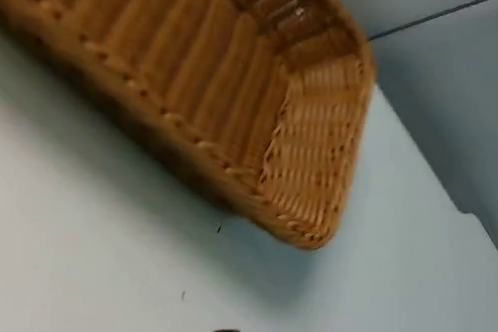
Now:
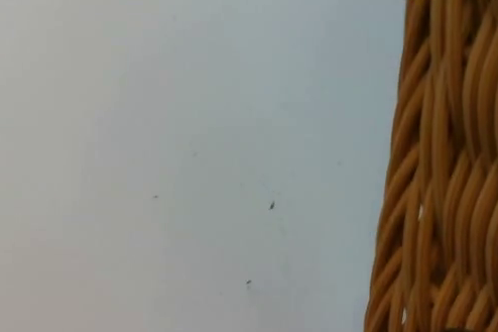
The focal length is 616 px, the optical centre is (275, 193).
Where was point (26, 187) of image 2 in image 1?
[16, 150]
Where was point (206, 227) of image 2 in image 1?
[163, 230]
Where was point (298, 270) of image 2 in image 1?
[231, 291]
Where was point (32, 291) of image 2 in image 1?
out of view
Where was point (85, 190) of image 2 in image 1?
[67, 166]
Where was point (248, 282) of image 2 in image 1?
[186, 290]
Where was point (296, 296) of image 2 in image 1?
[224, 313]
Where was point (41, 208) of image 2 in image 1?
[24, 173]
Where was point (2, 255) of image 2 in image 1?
out of view
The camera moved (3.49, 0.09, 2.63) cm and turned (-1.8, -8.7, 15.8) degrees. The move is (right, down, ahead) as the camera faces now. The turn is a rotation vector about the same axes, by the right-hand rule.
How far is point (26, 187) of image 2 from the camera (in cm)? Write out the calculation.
In image 1: (16, 150)
Lens distortion: small
With the camera's turn undone = (16, 150) rotated by (1.8, 8.7, -15.8) degrees = (115, 190)
Disparity in x = 115 - 26 = 89 px
Pixels from centre = 115 - 275 = -160 px
Depth = (focal length * move right - pixels from centre * move ahead) / disparity = (616 * 3.49 - (-160) * 2.63) / 89 = (2149.84 - (-420.8)) / 89 = 2570.64 / 89 = 28.9 cm
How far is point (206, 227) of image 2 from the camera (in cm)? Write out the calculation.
In image 1: (163, 230)
Lens distortion: small
With the camera's turn undone = (163, 230) rotated by (1.8, 8.7, -15.8) degrees = (268, 226)
Disparity in x = 268 - 206 = 62 px
Pixels from centre = 268 - 275 = -7 px
Depth = (focal length * move right - pixels from centre * move ahead) / disparity = (616 * 3.49 - (-7) * 2.63) / 62 = (2149.84 - (-18.41)) / 62 = 2168.25 / 62 = 35.0 cm
